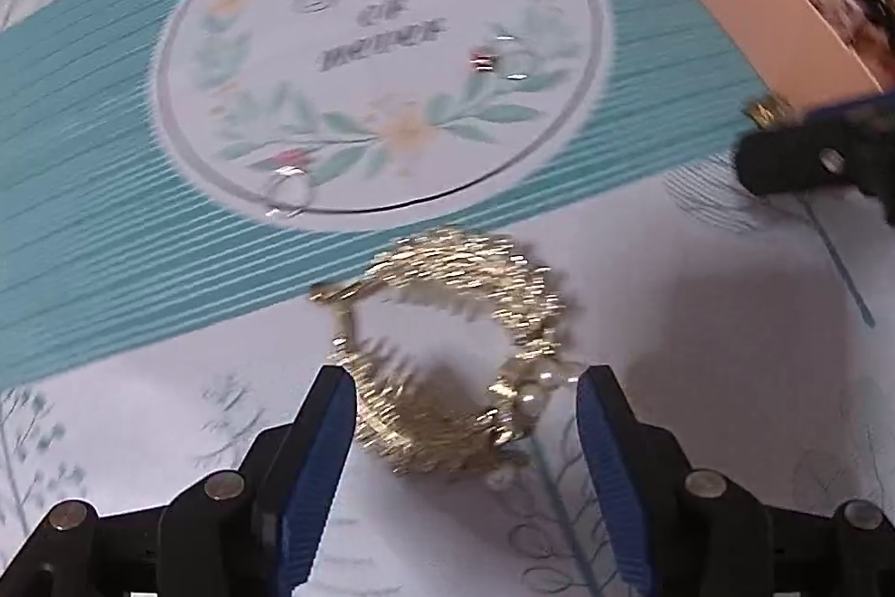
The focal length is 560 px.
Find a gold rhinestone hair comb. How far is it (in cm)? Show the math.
Pixel: (465, 272)
Opposite edges: (417, 236), (487, 469)
Span in the image = sqrt((487 - 417)^2 + (469 - 236)^2) = 243 px
Actual span: about 7.2 cm
Depth = focal length * actual span / span in the image = 560 * 7.2 / 243 = 16.6 cm
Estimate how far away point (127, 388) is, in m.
0.156
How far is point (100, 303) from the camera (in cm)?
16.9
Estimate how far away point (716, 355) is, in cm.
16.1
